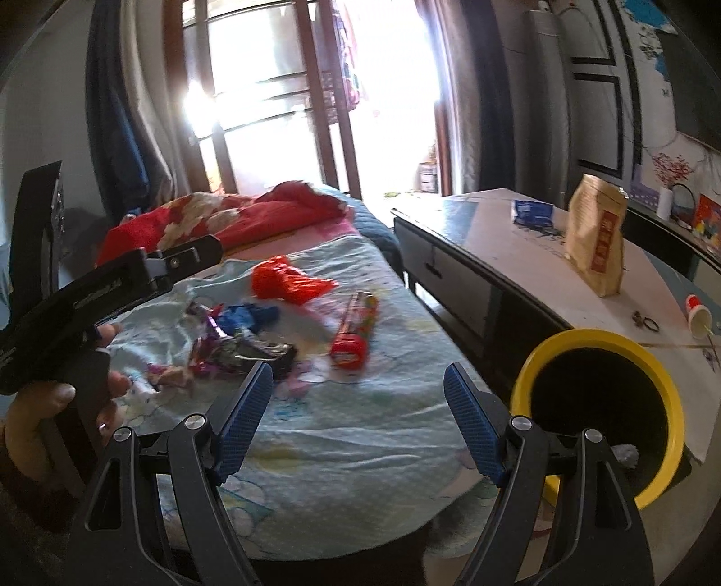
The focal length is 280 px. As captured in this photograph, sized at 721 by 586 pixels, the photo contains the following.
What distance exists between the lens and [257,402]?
0.316 ft

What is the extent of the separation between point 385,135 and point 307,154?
105.7 centimetres

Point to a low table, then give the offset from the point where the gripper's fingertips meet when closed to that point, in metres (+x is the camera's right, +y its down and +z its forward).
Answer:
(495,253), offset (0.374, -0.155, 0.558)

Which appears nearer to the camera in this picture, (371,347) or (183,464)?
(183,464)

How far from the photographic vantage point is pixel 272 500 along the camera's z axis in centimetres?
15.2

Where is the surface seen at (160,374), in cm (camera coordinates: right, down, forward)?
(-22.1, 8.7, 24.2)

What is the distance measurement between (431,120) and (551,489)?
2173mm

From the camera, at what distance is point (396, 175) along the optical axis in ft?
9.017

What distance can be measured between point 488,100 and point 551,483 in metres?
1.959

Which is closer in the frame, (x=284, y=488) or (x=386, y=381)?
(x=284, y=488)

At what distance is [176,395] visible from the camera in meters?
0.241

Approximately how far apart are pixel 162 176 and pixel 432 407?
4.806 feet

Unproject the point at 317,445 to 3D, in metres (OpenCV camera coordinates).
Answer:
(-0.031, 0.114, 0.187)

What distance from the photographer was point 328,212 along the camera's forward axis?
624 millimetres

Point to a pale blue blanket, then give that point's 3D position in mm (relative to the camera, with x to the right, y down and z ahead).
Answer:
[361, 433], at (2, 105, 195)

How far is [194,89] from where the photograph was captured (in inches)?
42.95

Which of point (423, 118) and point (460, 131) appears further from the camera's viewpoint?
point (423, 118)

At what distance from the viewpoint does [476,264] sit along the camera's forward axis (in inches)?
26.78

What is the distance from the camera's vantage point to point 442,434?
0.185 meters
